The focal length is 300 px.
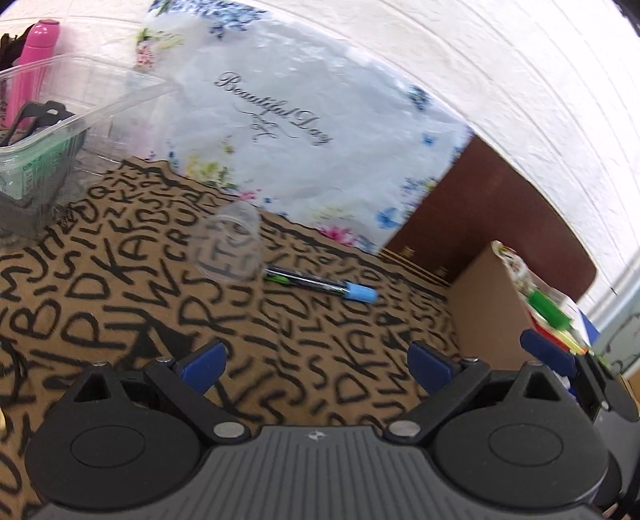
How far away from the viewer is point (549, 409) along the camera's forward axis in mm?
53

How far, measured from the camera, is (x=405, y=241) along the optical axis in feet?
1.409

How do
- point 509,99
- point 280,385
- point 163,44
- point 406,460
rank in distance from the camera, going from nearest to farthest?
point 406,460
point 280,385
point 163,44
point 509,99

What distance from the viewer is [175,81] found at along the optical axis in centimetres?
30.5

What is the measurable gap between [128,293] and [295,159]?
0.262 meters

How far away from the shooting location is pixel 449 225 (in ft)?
1.343

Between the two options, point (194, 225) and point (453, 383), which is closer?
point (453, 383)

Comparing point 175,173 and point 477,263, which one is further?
point 477,263

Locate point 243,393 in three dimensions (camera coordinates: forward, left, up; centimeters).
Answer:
(19.4, 5.1, -8.6)

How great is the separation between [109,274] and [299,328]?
0.176m

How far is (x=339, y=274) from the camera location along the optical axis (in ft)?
1.168

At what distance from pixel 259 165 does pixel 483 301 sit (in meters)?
0.351

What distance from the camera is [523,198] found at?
37.0 cm

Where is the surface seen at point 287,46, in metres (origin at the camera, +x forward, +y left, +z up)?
(0.278, 0.033, 0.267)

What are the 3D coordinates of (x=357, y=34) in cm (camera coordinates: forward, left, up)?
(28.5, -5.3, 29.8)

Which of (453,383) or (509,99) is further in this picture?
(509,99)

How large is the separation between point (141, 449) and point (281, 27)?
392 millimetres

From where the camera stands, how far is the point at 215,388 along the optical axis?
187 millimetres

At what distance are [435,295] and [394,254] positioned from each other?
0.089 meters

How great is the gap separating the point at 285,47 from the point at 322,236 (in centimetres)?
25.8

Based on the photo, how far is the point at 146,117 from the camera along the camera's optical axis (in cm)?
33.0

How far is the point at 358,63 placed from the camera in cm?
28.7

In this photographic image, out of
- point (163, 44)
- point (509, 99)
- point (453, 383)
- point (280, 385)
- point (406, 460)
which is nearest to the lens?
point (406, 460)
